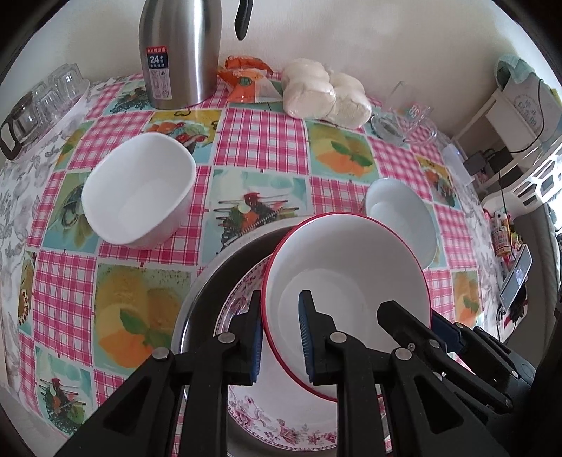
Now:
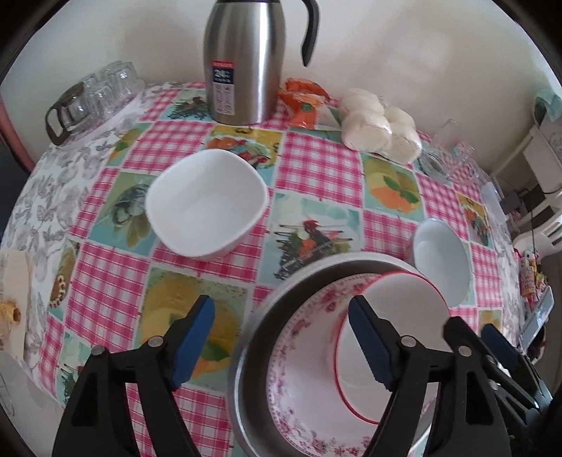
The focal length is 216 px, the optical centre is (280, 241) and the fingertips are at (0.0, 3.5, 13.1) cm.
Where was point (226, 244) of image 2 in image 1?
[155, 226]
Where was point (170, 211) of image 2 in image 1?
[107, 203]
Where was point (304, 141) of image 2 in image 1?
[244, 115]
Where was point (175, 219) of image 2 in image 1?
[113, 211]
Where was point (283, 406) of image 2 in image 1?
[238, 396]
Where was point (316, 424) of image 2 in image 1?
[281, 411]
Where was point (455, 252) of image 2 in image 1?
[417, 213]
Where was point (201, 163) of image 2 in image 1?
[132, 150]
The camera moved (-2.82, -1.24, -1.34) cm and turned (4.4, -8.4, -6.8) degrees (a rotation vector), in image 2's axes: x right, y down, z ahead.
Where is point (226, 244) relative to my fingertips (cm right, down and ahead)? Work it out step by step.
Same point in image 1: (155, 226)
Lens distortion: too large to triangulate
Depth ~ 16.9 cm
Right of the camera = (x - centre x) * depth / focal length = (226 - 280) * 16.9 / 216 = -4.2 cm
Down from the camera = (y - centre y) * depth / focal length = (244 - 241) * 16.9 / 216 = 0.2 cm
Offset = (right, down, depth) - fingertips = (-4.2, 0.2, 16.9) - (0.0, 3.5, 13.1) = (-4.2, -3.3, 3.8) cm
Would closing now pinch that exact spot? no
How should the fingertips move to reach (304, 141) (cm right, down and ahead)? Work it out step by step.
Same point in image 1: (244, 115)
Lens distortion: too large to triangulate
Depth ~ 31.4 cm
Right of the camera ~ 3.9 cm
Down from the camera ~ -15.8 cm
Offset = (right, down, depth) - fingertips = (3.9, -15.8, 31.4) - (0.0, 3.5, 13.1) = (3.9, -19.3, 18.3) cm
Would closing now pinch that exact spot? no
